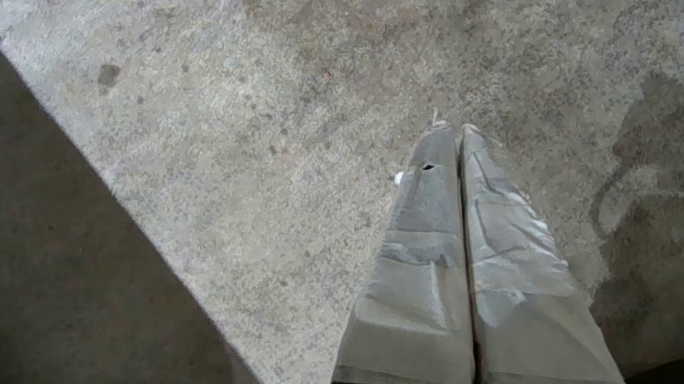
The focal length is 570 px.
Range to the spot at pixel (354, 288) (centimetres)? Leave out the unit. 55.0
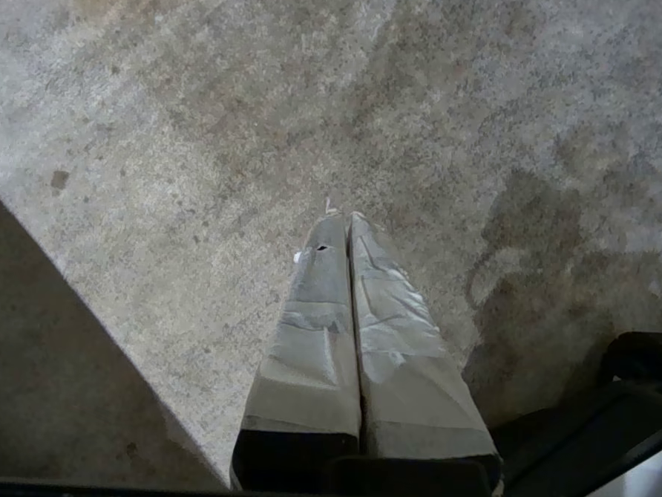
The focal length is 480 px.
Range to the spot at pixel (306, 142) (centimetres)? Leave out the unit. 52.0
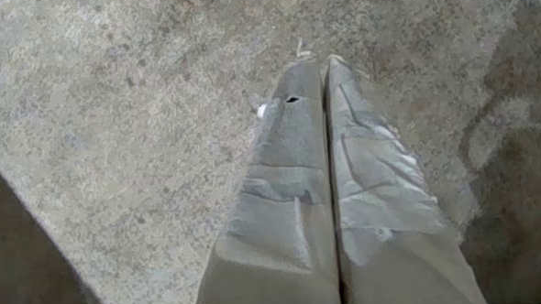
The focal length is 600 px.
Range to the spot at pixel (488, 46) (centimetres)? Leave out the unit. 51.2
